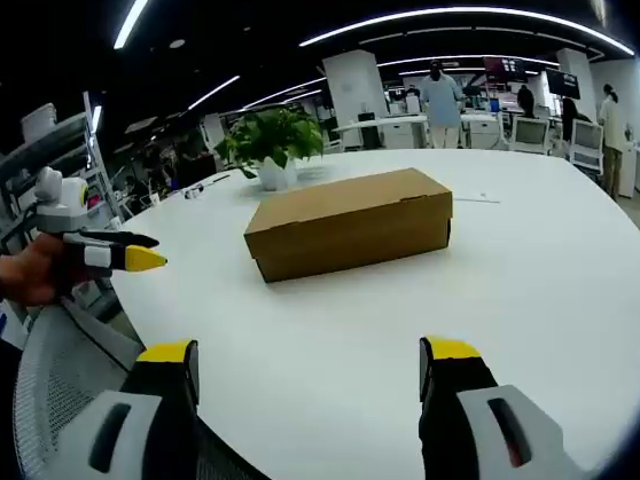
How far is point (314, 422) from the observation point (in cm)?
16.7

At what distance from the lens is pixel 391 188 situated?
0.351 metres

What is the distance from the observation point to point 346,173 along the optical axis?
2.762 feet

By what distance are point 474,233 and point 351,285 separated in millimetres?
238

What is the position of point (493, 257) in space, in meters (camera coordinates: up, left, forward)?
(-0.026, -0.260, 0.293)

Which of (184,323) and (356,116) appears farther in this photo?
(356,116)

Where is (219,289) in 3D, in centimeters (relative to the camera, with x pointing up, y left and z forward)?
(-8.3, 16.7, 37.6)

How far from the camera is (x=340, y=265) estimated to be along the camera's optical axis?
1.147 ft

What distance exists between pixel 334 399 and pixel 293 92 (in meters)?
6.219

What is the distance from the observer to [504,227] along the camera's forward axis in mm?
348

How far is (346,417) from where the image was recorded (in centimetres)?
16.6

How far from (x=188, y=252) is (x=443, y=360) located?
0.594 meters

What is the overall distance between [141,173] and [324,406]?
6089 millimetres

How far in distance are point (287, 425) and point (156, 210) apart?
1.466 meters

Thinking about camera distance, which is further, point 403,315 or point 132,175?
point 132,175

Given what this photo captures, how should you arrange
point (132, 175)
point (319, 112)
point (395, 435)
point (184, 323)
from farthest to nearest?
point (319, 112) → point (132, 175) → point (184, 323) → point (395, 435)

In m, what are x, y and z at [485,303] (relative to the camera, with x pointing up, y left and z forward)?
(-0.075, -0.197, 0.232)

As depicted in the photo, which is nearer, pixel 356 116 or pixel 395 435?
pixel 395 435

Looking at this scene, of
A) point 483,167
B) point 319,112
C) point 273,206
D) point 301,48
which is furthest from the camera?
point 319,112

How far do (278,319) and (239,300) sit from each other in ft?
0.271

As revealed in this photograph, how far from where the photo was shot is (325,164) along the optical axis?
1063 millimetres

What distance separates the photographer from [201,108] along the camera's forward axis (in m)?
4.769

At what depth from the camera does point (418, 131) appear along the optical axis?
2847mm
